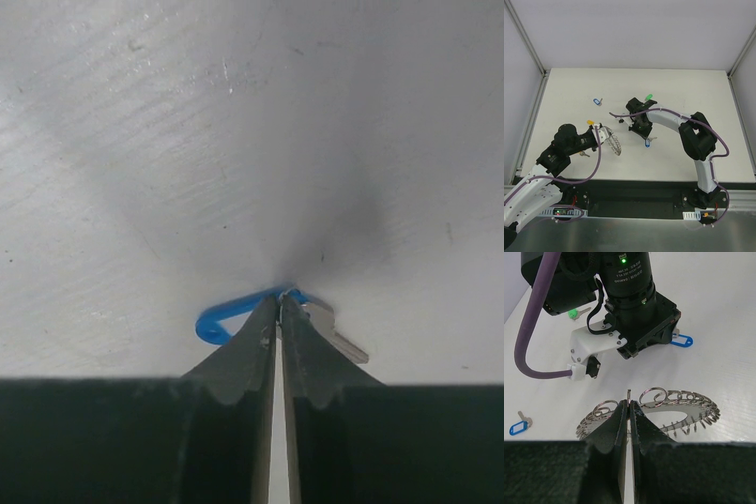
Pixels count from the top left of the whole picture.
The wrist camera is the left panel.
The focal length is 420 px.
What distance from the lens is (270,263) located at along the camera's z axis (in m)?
0.150

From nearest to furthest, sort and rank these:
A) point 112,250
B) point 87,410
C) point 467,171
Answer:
point 87,410 → point 467,171 → point 112,250

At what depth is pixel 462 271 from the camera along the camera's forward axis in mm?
148

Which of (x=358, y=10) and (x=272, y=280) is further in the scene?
(x=272, y=280)

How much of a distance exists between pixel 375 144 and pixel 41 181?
0.101 metres

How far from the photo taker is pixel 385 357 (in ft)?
0.604

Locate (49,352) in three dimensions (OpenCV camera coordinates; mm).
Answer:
(-91, 45, 193)

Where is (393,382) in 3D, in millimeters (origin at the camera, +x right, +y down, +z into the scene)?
(69, 64, 198)

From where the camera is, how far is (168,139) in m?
0.121

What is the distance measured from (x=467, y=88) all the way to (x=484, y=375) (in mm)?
145

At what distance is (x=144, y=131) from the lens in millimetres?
119

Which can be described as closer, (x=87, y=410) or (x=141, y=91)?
(x=87, y=410)

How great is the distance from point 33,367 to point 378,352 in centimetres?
16.1

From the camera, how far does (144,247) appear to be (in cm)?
14.8

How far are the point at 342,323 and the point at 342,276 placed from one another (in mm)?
27

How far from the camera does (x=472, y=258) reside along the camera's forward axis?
5.65 inches

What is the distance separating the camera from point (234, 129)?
4.63 inches
